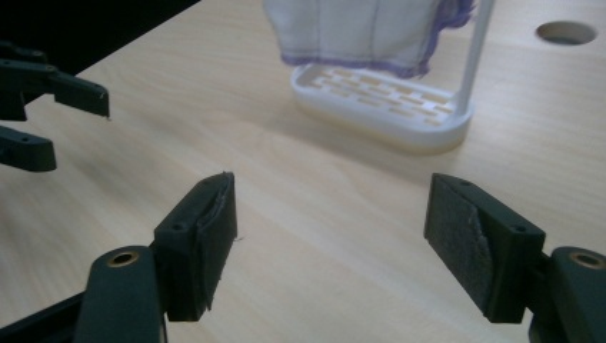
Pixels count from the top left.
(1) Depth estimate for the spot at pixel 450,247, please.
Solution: 8.7 cm
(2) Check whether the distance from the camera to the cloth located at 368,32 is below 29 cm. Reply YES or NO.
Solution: YES
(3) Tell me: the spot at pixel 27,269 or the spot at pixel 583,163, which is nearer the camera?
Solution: the spot at pixel 583,163
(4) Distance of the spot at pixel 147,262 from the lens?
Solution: 6.2 cm
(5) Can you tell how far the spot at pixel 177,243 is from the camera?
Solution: 6.5 cm
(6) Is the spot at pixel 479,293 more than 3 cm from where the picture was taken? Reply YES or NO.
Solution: YES
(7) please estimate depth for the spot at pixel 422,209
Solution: 21.4 cm
